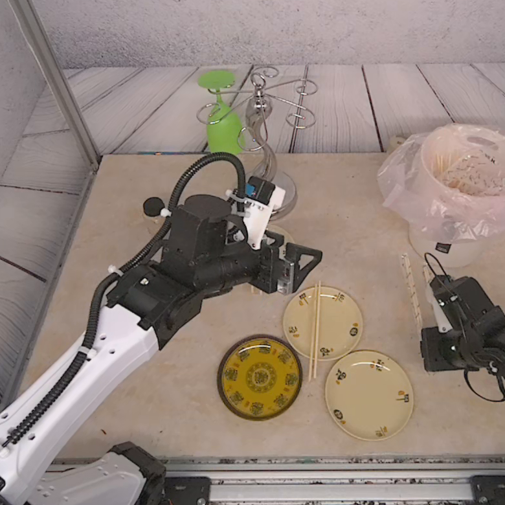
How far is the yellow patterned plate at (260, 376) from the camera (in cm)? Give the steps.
Actual size ≈ 14.5 cm
Opposite edges: (260, 334), (260, 419)
Size in pixels = 419 − 334 = 85 px
Focal length ≈ 490 px
Distance = focal length × actual size / size in pixels = 490 × 14.5 / 85 = 83.6 cm
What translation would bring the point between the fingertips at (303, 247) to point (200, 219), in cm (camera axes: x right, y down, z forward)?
-11.7, -5.3, -18.5
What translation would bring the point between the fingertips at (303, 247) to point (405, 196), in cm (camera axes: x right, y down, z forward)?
18.7, -7.5, 15.6
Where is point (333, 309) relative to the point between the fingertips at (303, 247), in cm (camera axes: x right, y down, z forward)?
6.0, 14.4, 21.2
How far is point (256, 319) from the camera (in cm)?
95.3
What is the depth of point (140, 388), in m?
0.865
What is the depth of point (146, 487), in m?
0.643
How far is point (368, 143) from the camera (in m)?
1.245
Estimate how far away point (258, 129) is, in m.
0.991
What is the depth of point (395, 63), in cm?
107.8
